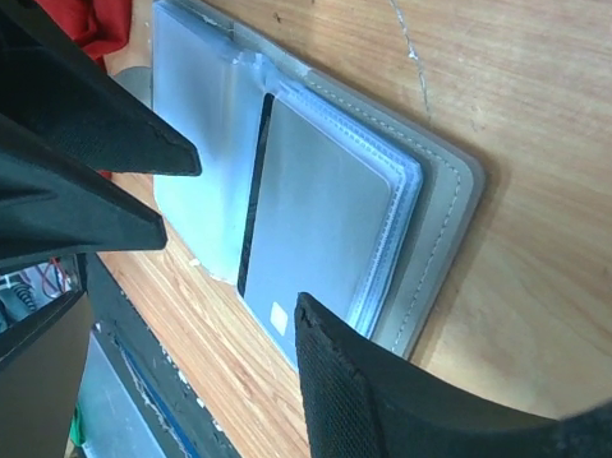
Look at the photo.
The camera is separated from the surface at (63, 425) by 5in.
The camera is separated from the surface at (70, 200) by 6in.
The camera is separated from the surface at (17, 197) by 6in.
